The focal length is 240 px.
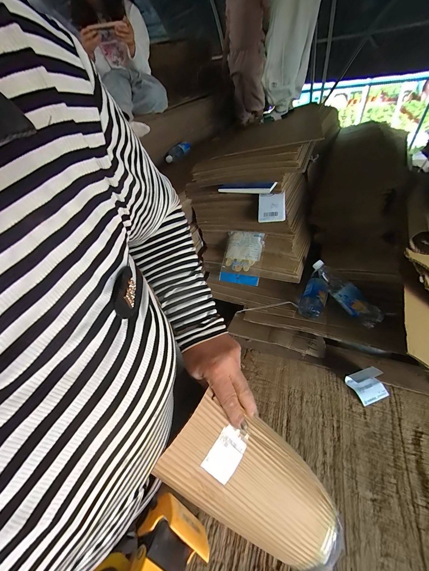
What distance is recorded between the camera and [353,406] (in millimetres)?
577

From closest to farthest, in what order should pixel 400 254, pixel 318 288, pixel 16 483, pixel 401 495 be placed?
pixel 16 483 < pixel 401 495 < pixel 400 254 < pixel 318 288

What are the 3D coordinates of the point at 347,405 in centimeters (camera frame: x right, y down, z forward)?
(32.7, 29.6, 58.0)

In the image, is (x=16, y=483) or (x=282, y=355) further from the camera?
(x=282, y=355)

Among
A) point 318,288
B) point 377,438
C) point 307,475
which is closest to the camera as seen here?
point 307,475

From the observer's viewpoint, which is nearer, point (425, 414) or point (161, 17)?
point (425, 414)

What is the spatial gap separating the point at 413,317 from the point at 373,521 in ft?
1.35

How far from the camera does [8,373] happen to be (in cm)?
11.6

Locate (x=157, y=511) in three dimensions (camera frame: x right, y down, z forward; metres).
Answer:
(-0.061, 0.244, 0.254)

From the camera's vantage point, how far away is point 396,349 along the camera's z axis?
0.62 meters

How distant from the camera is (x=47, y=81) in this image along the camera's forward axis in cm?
12.5

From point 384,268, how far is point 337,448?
474mm

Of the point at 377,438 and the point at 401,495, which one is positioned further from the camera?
the point at 377,438

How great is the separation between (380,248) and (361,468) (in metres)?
0.57

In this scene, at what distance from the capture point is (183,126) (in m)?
1.28

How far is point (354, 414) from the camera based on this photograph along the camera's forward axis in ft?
1.85

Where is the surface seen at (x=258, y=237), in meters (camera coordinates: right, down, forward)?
(0.143, -0.154, 0.763)

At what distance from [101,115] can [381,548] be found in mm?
717

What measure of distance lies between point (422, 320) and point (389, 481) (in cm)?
35.4

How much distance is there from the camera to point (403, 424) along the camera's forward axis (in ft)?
1.79

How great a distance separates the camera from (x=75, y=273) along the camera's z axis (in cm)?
14.7

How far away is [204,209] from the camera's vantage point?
2.739 ft

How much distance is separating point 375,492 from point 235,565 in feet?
0.96
